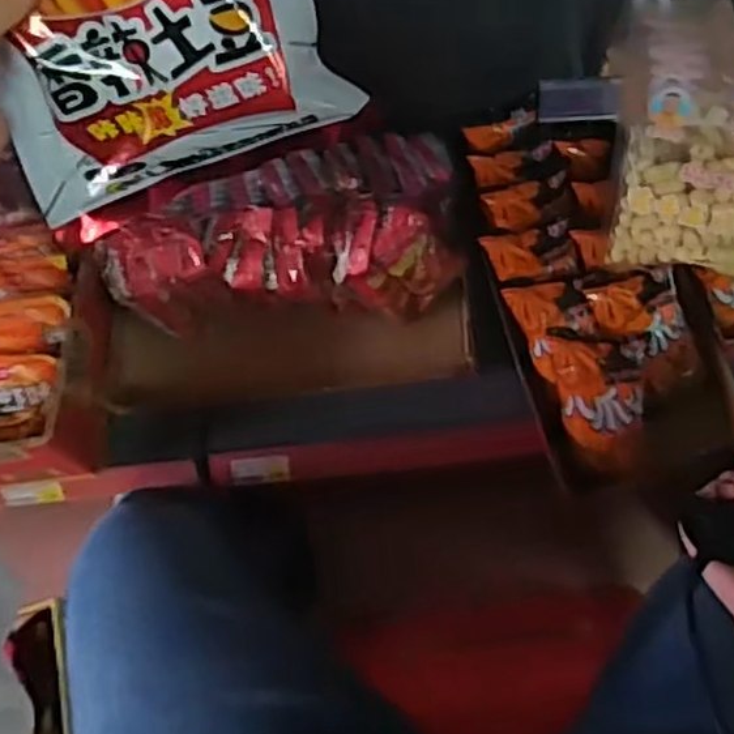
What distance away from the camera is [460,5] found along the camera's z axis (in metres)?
0.769

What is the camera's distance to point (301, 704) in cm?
56.1

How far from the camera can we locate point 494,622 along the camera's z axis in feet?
3.514

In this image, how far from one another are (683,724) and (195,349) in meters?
0.656

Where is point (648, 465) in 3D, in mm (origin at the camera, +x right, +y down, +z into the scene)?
(284, 94, 844)

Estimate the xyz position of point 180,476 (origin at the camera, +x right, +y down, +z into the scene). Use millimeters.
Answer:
(-184, 99, 995)

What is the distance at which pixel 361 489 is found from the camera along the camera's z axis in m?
1.091

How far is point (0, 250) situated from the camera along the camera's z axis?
892 mm

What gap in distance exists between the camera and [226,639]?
596mm

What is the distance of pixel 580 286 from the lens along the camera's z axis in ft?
2.747

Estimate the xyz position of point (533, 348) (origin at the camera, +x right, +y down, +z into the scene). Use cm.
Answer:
(17.4, -2.3, 86.6)

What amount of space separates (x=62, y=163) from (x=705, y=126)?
1.676 ft

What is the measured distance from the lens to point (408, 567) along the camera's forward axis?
1.094 metres

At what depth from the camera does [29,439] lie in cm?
87.8

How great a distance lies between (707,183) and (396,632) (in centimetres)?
67.1
